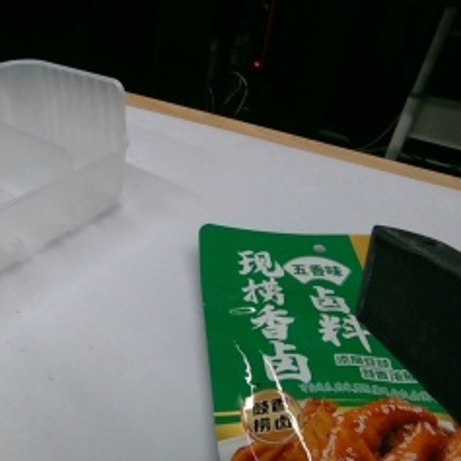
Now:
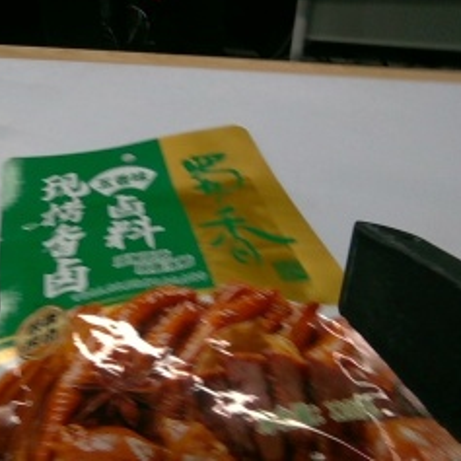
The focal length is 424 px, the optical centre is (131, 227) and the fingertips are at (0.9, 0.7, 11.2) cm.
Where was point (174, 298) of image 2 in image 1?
[408, 415]
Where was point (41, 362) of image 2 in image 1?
[279, 449]
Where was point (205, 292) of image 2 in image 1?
[443, 417]
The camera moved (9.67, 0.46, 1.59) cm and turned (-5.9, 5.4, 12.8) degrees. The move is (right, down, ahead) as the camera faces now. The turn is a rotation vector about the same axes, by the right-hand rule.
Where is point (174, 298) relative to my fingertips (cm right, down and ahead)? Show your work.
Match in image 1: (408, 415)
Lens distortion: small
With the camera's turn undone = (408, 415) rotated by (5.9, -5.4, -12.8) degrees = (373, 301)
Shift in x = 373 - 174 = 199 px
Pixels from centre = 373 - 131 = 242 px
Depth = (focal length * move right - pixels from centre * move ahead) / shift = (424 * 9.67 - 242 * 1.59) / 199 = (4100.08 - 384.78) / 199 = 3715.3 / 199 = 18.7 cm
Right of the camera = (x - centre x) * depth / focal length = (174 - 131) * 18.7 / 424 = 1.9 cm
Down from the camera = (y - centre y) * depth / focal length = (298 - 227) * 18.7 / 424 = 3.1 cm
Offset = (right, down, depth) - fingertips = (1.9, 3.1, 18.7) - (0.9, 0.7, 11.2) = (1.0, 2.4, 7.5) cm
Would closing now pinch that exact spot? no
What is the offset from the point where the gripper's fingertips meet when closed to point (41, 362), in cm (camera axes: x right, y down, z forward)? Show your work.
Match in image 1: (279, 449)
Lens distortion: small
With the camera's turn undone = (279, 449) rotated by (5.9, -5.4, -12.8) degrees = (268, 360)
Shift in x = 268 - 41 = 227 px
Pixels from centre = 268 - 131 = 137 px
Depth = (focal length * move right - pixels from centre * move ahead) / shift = (424 * 9.67 - 137 * 1.59) / 227 = (4100.08 - 217.83) / 227 = 3882.25 / 227 = 17.1 cm
Right of the camera = (x - centre x) * depth / focal length = (41 - 131) * 17.1 / 424 = -3.6 cm
Down from the camera = (y - centre y) * depth / focal length = (362 - 227) * 17.1 / 424 = 5.4 cm
Offset = (right, down, depth) - fingertips = (-3.6, 5.4, 17.1) - (0.9, 0.7, 11.2) = (-4.5, 4.7, 5.9) cm
Would closing now pinch that exact spot? no
